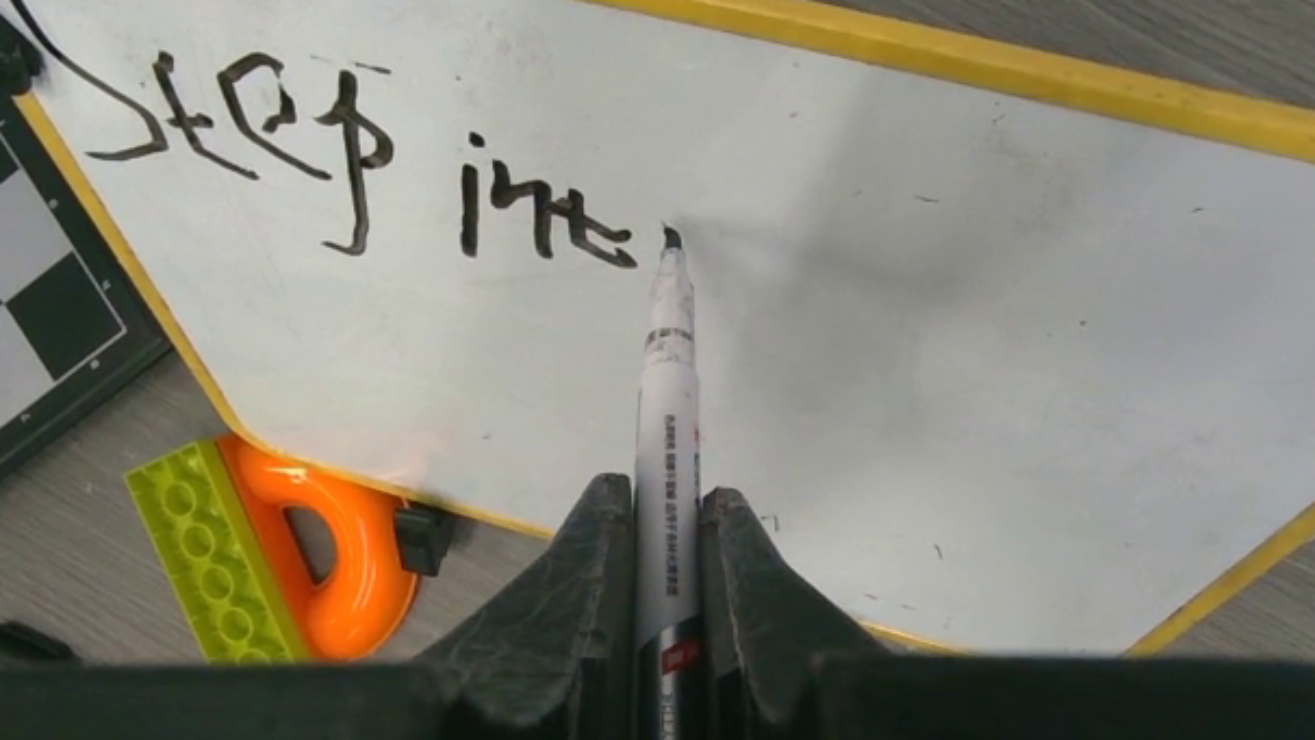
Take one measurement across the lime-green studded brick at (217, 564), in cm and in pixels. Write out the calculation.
Physical size ≈ 3.4 cm
Endpoints: (171, 585), (257, 547)
Size in pixels = √((257 − 171)² + (585 − 547)²) = 94 px
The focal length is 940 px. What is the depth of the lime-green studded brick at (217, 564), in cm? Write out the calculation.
Depth = focal length × physical size / size in pixels = 940 × 3.4 / 94 = 34.0 cm
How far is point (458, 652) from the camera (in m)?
0.08
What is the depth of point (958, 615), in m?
0.28
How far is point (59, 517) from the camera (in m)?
0.37
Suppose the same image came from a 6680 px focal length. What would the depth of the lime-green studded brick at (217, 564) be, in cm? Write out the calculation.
Depth = focal length × physical size / size in pixels = 6680 × 3.4 / 94 = 241.6 cm
